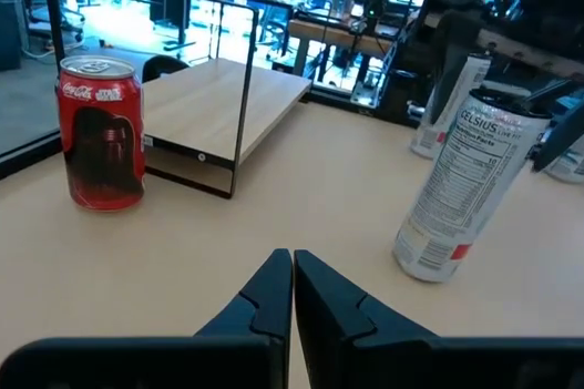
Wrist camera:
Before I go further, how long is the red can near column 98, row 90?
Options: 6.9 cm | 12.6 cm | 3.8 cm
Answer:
12.6 cm
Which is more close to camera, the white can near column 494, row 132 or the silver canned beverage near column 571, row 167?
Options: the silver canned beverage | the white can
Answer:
the white can
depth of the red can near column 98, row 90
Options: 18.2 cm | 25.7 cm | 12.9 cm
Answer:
25.7 cm
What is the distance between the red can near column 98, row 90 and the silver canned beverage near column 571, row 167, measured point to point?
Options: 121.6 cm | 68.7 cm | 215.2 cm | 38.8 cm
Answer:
68.7 cm
